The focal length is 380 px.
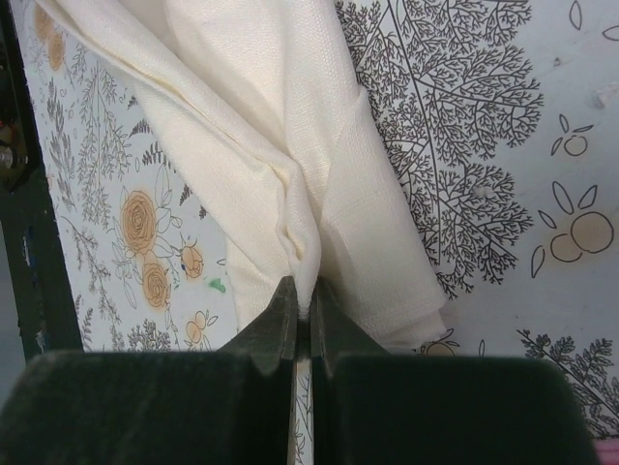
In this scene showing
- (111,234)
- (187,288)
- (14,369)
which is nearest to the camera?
(187,288)

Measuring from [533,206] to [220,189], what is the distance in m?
0.115

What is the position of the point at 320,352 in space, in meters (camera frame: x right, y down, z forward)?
(0.002, 0.024, 0.078)

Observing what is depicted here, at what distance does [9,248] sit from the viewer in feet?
1.256

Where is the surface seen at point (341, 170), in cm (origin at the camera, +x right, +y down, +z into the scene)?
(1.1, -2.3, 13.6)

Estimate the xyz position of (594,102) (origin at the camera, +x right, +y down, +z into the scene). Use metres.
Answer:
(0.078, -0.037, 0.103)

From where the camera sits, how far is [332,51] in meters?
0.137

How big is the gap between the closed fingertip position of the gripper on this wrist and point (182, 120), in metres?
0.087

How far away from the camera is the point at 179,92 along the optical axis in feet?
0.511

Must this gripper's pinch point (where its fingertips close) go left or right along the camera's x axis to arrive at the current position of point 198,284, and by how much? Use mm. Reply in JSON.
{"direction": "left", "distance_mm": 59}

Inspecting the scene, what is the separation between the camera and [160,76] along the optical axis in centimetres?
15.5

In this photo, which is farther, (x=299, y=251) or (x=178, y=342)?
(x=178, y=342)

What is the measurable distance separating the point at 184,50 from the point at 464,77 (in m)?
0.124

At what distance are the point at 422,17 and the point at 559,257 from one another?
0.294ft

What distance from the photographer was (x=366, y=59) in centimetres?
14.2

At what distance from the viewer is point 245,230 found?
156 mm

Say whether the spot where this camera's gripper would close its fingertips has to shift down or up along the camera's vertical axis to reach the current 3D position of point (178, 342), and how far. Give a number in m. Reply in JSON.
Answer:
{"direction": "down", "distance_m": 0.042}

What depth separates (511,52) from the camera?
0.114 m

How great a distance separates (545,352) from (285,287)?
82 mm

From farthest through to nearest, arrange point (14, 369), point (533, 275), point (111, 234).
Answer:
point (14, 369)
point (111, 234)
point (533, 275)

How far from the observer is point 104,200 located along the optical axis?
10.26 inches

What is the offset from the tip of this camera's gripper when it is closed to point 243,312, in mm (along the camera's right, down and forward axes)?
(-29, 15, 21)

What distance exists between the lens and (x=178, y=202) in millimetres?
212

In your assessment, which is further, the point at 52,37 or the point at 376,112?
the point at 52,37

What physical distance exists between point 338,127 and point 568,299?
90mm

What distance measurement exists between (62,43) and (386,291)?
318 mm

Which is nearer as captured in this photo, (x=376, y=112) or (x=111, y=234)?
(x=376, y=112)
